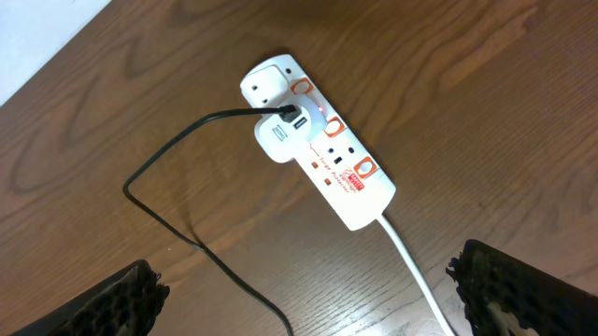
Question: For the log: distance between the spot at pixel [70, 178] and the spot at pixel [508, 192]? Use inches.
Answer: It's about 20.9in.

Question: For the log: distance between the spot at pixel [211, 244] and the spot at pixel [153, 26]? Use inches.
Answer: It's about 11.1in.

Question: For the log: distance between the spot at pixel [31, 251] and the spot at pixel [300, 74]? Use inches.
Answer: It's about 17.2in.

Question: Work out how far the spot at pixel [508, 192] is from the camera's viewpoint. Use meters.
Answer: It's 0.311m away.

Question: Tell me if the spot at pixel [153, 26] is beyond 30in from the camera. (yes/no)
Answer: No

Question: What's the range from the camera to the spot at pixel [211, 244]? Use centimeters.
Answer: About 36.9cm from the camera.

